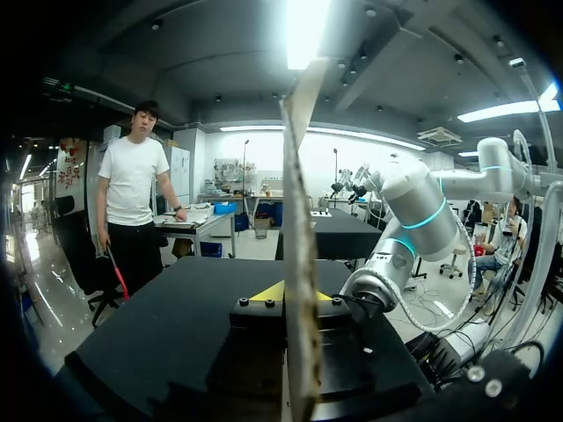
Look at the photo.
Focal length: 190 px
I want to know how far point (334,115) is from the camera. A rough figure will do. around 4.0 meters
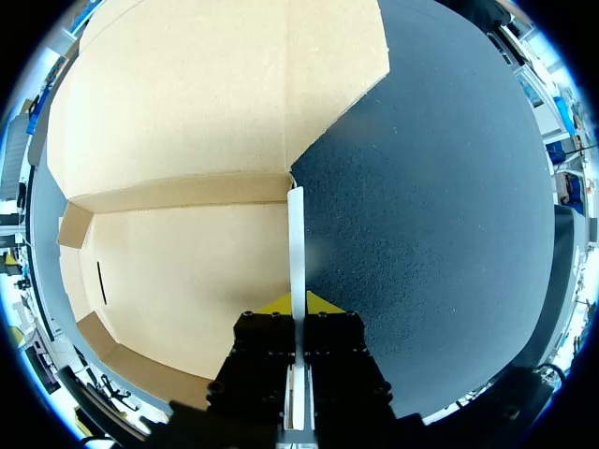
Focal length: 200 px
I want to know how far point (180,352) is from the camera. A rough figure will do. around 0.1 meters
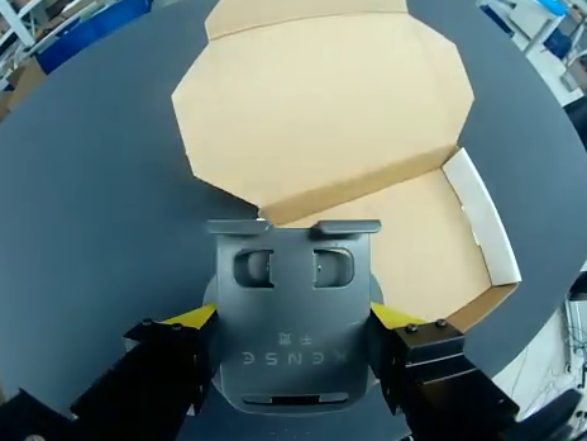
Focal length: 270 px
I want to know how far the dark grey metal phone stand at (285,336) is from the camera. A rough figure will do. around 0.1 meters
